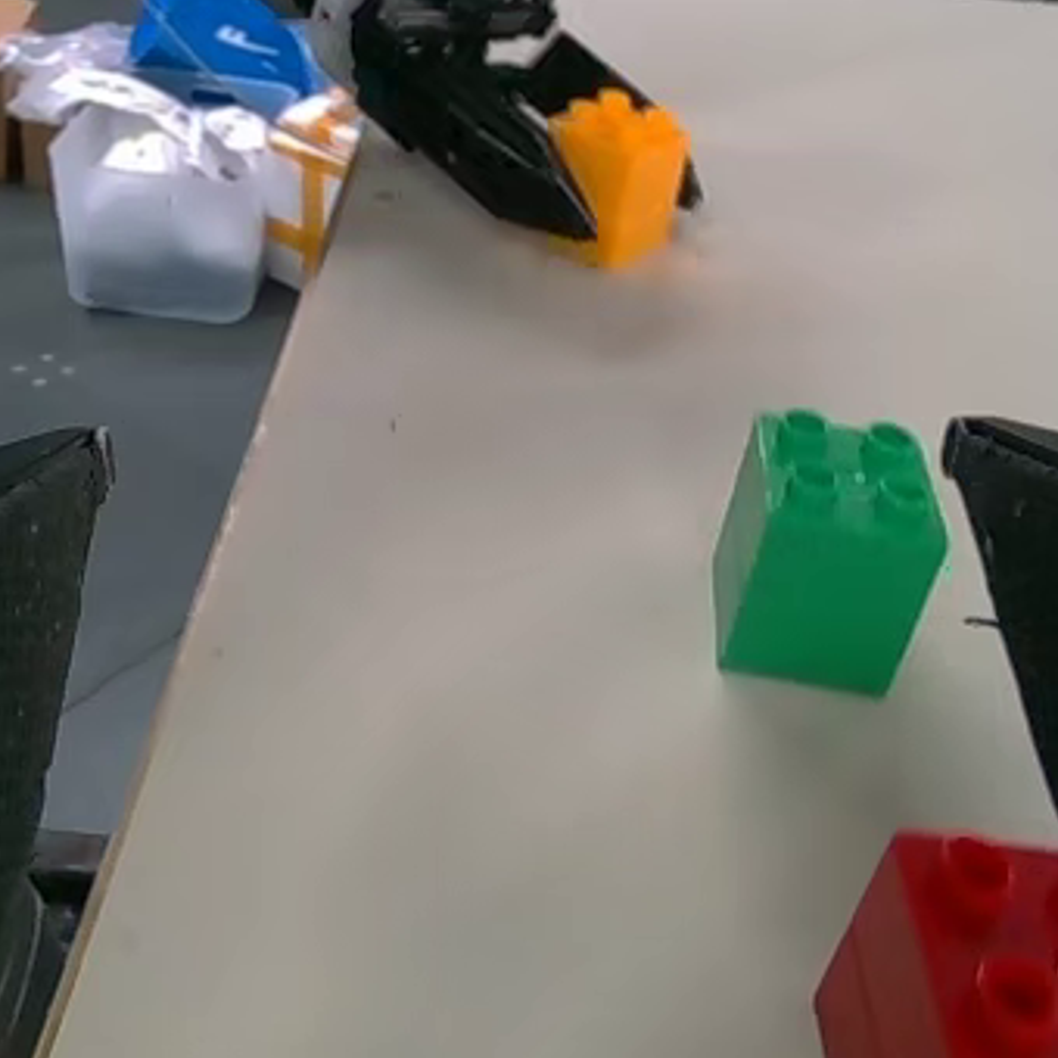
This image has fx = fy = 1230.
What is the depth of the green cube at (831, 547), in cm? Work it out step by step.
Actual span ≈ 4.8 cm
Endpoints: (806, 685), (854, 429)
Apparent span = √((854 − 806)² + (685 − 429)²) = 260 px
Distance = focal length × actual span / apparent span = 1230 × 4.8 / 260 = 22.7 cm
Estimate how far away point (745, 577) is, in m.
0.22
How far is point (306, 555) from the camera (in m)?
0.24
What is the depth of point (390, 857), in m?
0.19
